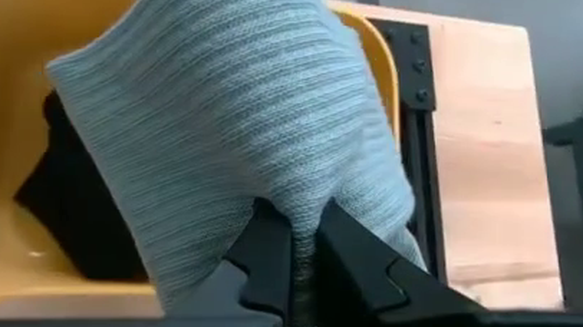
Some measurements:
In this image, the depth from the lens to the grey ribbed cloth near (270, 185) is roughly 9 cm.
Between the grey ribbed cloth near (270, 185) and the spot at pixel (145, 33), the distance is 4 cm.
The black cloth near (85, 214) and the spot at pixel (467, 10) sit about 137 cm from each other.
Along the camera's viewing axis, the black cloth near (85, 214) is 24 cm out.
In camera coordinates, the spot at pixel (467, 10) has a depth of 137 cm.
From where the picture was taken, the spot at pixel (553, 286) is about 36 cm away.
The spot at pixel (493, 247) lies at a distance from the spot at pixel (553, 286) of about 7 cm.
